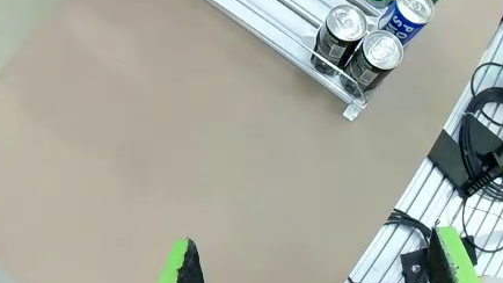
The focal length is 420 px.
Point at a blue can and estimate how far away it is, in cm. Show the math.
Position in the image: (410, 12)
Edge pixels: (392, 3), (423, 26)
Size in pixels = sqrt((423 - 392)**2 + (26 - 3)**2) = 39 px
True size ~ 4.7 cm
Distance from the camera = focal length * true size / size in pixels = 420 * 4.7 / 39 = 50.6 cm
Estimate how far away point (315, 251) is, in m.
0.548
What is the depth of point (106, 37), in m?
0.577
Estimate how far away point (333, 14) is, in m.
0.497
